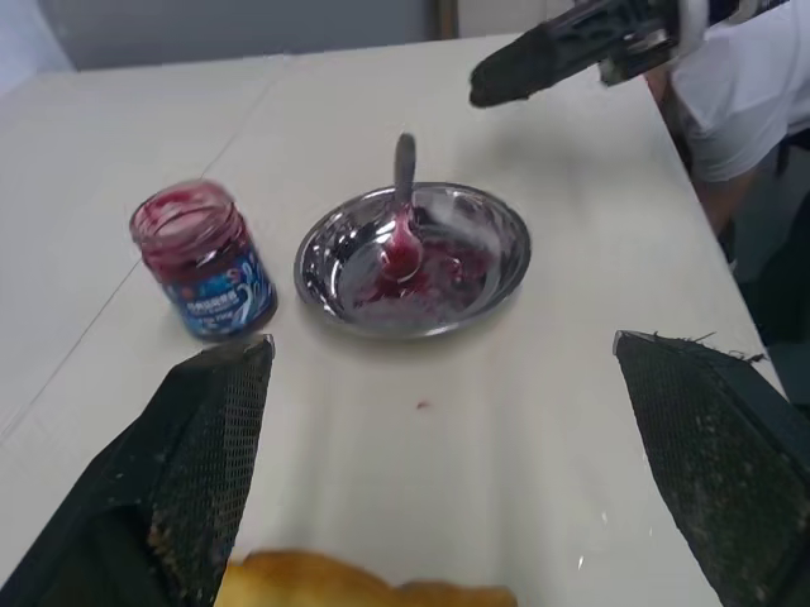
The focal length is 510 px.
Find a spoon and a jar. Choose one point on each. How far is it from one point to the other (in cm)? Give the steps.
Spoon: pixel (403, 252), depth ≈ 31.8 cm
Jar: pixel (190, 233), depth ≈ 24.8 cm
Difference in the image plane ≈ 10.5 cm
Depth difference = 31.8 - 24.8 = 7.0 cm
Distance = sqrt(difference in the image plane^2 + depth difference^2) = sqrt(10.5^2 + 7.0^2) = 12.6 cm
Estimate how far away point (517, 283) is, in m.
0.27
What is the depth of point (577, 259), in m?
0.31
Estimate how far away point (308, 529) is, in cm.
21.4
